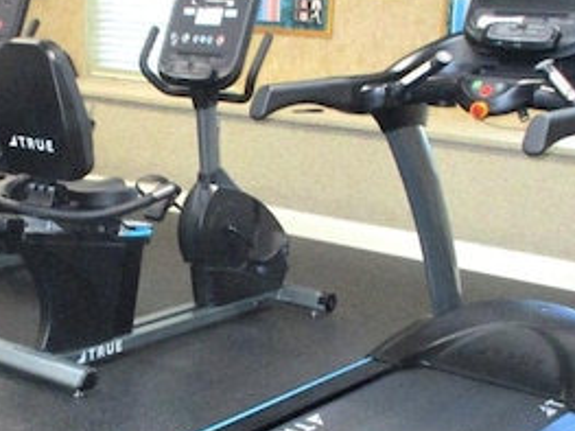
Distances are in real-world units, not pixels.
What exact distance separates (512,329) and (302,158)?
2.66 metres

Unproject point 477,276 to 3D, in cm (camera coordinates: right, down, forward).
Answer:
(92, 30, 567)

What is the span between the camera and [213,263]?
4629 mm

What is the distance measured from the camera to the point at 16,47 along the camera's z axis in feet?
12.8

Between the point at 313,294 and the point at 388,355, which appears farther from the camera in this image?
the point at 313,294

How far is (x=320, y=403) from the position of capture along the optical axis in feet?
11.5

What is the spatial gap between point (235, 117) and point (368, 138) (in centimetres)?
82

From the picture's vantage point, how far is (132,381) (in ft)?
13.1

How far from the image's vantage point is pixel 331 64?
6348mm

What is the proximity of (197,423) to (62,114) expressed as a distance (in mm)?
1143

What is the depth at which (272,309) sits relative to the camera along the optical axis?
16.3 ft

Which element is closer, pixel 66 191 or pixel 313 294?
pixel 66 191

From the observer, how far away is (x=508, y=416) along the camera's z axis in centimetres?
349

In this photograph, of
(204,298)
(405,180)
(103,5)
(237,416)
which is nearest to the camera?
(237,416)

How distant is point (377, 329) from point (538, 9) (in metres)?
1.71

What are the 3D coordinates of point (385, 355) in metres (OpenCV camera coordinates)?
(0.33, 0.48, 3.91)

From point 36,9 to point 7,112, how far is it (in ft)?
13.0

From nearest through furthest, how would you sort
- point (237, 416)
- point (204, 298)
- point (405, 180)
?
point (237, 416) < point (405, 180) < point (204, 298)

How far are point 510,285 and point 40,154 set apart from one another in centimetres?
259

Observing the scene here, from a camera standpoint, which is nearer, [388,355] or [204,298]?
[388,355]

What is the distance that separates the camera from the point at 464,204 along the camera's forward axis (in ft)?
19.0

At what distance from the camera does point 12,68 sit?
390 centimetres

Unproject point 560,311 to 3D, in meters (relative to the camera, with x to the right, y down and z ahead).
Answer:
(0.88, 0.32, 3.81)
